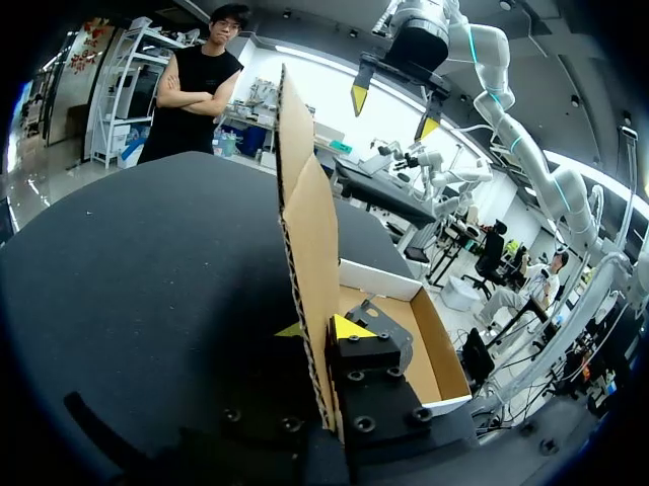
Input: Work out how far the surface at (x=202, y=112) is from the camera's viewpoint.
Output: 81 cm
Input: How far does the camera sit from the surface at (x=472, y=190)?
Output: 144 cm
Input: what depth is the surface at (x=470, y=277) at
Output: 294 cm
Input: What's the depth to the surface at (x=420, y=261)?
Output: 176 cm
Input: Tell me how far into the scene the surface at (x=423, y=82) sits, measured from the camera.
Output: 22 cm
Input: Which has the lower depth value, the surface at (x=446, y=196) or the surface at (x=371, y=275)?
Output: the surface at (x=371, y=275)
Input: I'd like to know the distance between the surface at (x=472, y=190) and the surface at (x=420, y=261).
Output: 77 cm
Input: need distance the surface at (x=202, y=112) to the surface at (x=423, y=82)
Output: 105 cm
